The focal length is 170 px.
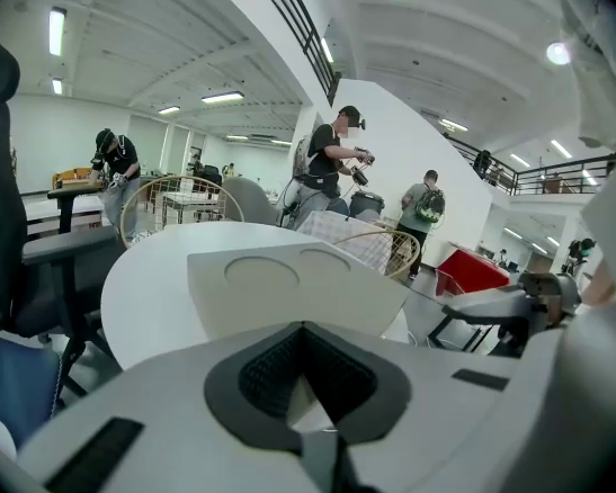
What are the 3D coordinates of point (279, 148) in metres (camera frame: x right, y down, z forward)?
(-0.983, -3.495, 5.435)

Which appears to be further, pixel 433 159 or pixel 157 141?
pixel 157 141

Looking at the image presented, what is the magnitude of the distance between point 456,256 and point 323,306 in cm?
145.1

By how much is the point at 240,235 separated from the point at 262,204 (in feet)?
2.144

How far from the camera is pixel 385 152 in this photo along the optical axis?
3.039 m

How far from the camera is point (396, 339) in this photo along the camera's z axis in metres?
0.196

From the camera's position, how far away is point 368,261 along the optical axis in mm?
1180

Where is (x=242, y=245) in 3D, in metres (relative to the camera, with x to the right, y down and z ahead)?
(-0.139, -0.001, 0.347)

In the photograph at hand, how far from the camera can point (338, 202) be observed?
253.3 centimetres

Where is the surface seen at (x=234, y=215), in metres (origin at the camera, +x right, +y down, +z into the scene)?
(-0.452, -0.190, 0.988)

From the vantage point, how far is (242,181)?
34.55 inches

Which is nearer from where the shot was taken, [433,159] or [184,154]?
[433,159]

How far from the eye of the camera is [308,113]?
102.04 inches

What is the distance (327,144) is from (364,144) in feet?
8.244

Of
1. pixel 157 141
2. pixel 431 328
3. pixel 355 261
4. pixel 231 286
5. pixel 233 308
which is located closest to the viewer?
pixel 233 308

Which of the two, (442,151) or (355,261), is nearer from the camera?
(355,261)

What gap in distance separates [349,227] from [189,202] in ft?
4.672

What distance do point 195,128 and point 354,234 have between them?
20.963ft

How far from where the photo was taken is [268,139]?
16.310 ft

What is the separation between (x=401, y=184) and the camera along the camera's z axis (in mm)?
3076

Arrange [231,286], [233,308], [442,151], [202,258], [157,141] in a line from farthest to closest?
[157,141] → [442,151] → [202,258] → [231,286] → [233,308]

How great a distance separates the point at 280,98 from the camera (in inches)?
111.91

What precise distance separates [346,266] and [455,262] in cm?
134.5
